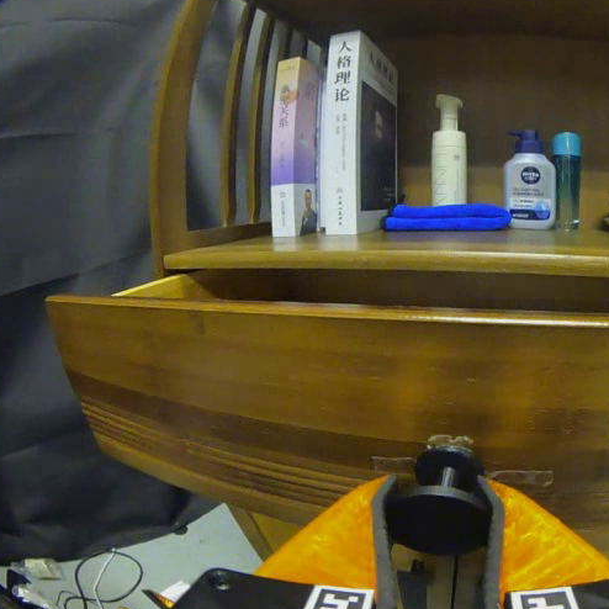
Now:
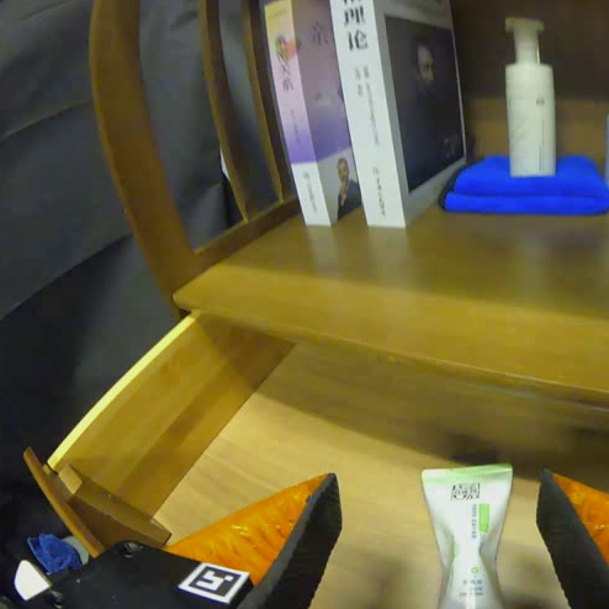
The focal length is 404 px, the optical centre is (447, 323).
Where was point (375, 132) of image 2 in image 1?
[344, 161]
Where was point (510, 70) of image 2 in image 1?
[436, 135]
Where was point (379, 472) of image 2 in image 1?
hidden
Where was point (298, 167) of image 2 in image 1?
[278, 187]
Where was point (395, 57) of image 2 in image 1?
[363, 111]
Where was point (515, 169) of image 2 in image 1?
[437, 203]
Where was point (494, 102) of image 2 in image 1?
[420, 168]
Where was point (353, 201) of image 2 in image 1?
[312, 224]
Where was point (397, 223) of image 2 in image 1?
[350, 231]
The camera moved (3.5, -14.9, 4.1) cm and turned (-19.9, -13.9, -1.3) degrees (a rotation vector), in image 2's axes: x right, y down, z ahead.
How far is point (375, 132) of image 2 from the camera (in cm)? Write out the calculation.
In image 1: (344, 161)
Lens distortion: too large to triangulate
Depth by eye ≈ 25.6 cm
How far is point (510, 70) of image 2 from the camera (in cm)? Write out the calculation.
In image 1: (436, 135)
Lens distortion: too large to triangulate
Depth by eye ≈ 28.2 cm
